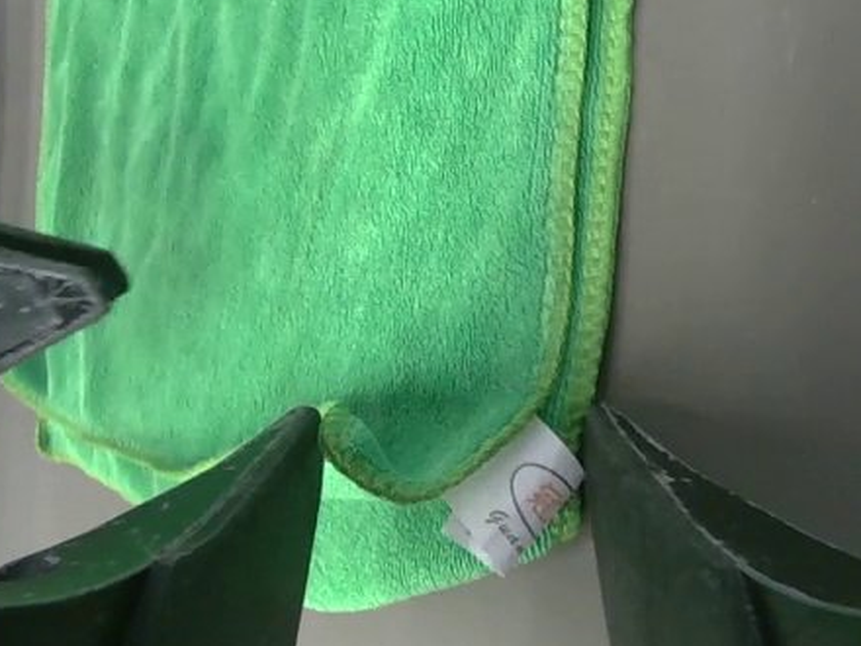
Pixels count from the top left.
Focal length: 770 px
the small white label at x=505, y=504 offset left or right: 1.0 cm to the right
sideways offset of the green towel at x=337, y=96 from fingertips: 3.2 cm to the left
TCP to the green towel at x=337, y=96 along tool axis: 9.6 cm
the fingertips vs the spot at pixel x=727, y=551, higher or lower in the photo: higher
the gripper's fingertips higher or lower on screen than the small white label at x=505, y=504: higher
